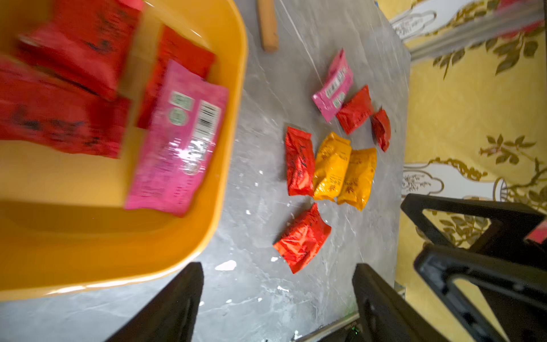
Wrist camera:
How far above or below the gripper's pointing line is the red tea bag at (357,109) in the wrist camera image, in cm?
Up 1.0cm.
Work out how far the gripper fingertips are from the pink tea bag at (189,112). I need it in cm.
14.5cm.
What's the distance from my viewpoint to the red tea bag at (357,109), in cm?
38.0cm.
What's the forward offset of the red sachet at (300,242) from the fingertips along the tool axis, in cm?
15.1cm.
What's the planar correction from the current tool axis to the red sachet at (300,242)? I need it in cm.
Right 4.1cm and down 14.5cm.
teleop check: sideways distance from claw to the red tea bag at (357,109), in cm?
Right 16.6cm.
